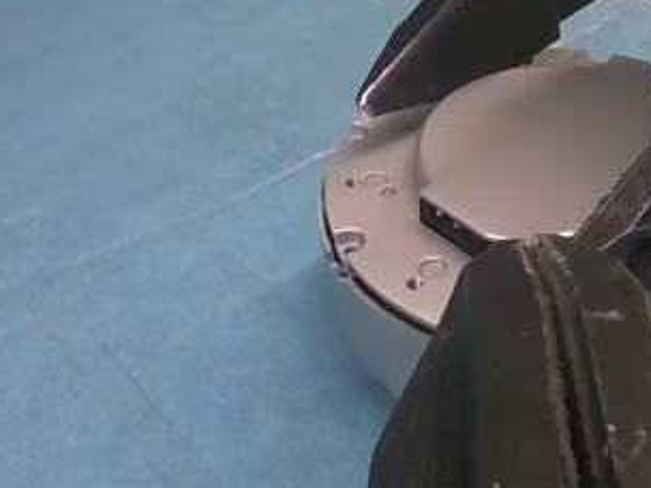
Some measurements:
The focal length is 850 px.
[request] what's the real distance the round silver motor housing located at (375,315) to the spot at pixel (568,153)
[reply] 4.8 centimetres
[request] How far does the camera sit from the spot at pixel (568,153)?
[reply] 15.7 centimetres
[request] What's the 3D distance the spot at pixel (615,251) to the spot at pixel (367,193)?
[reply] 5.5 centimetres
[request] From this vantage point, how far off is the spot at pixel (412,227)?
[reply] 15.9 centimetres
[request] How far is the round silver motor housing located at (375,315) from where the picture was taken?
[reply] 15.3 centimetres
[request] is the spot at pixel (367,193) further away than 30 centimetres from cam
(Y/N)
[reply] N
